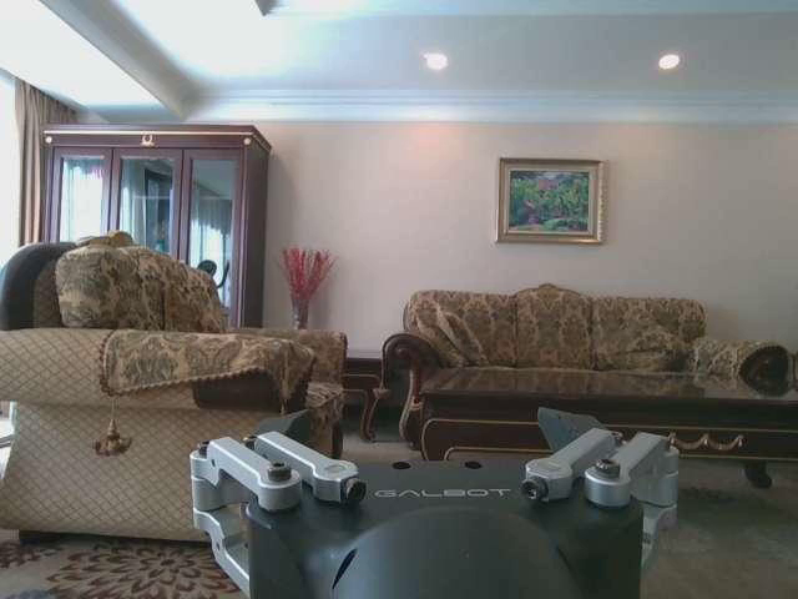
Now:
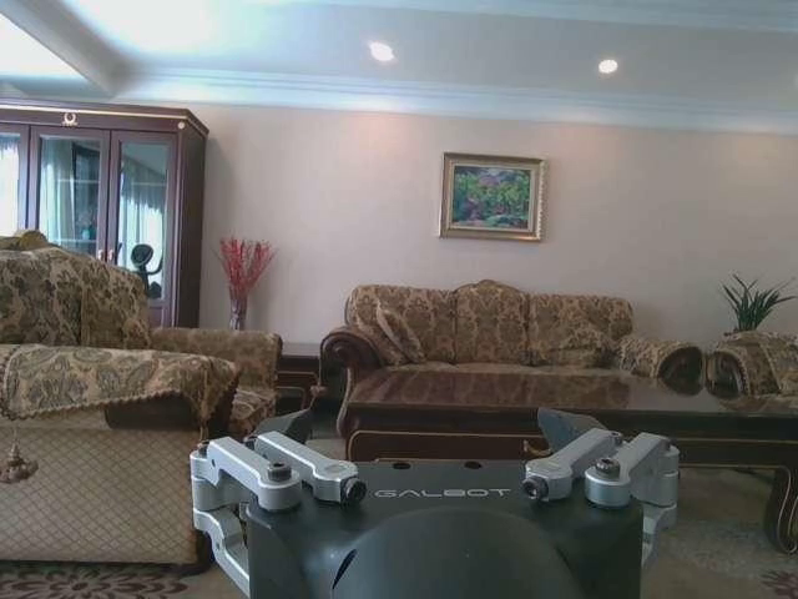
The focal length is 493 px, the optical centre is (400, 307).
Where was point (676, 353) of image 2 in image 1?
[758, 353]
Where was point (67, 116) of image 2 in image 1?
[145, 138]
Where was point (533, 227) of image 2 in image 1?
[593, 230]
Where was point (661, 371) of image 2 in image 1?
[742, 372]
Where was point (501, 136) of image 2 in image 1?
[558, 139]
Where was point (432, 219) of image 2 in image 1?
[488, 224]
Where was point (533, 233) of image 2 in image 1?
[593, 236]
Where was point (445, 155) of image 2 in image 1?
[501, 160]
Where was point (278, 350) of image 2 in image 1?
[344, 348]
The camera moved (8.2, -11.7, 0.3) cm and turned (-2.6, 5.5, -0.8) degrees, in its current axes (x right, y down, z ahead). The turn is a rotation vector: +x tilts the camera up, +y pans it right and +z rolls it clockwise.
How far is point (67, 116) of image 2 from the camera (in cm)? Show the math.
In image 1: (145, 138)
Lens distortion: small
Corrected for the turn = (145, 138) rotated by (2.6, -5.5, 0.8) degrees = (79, 98)
Shift in y = 98 - 116 = -18 px
Pixels from centre = 98 - 307 = -209 px
Depth = (focal length * move down - pixels from centre * move ahead) / shift = (493 * (-11.7) - (-209) * 0.3) / (-18) = (-5768.1 - (-62.7)) / (-18) = -5705.4 / (-18) = 317.0 cm
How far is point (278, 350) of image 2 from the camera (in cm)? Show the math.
In image 1: (344, 348)
Lens distortion: small
Corrected for the turn = (344, 348) rotated by (2.6, -5.5, 0.8) degrees = (295, 325)
Shift in y = 325 - 350 = -25 px
Pixels from centre = 325 - 307 = 18 px
Depth = (focal length * move down - pixels from centre * move ahead) / shift = (493 * (-11.7) - 18 * 0.3) / (-25) = (-5768.1 - 5.4) / (-25) = -5773.5 / (-25) = 230.9 cm
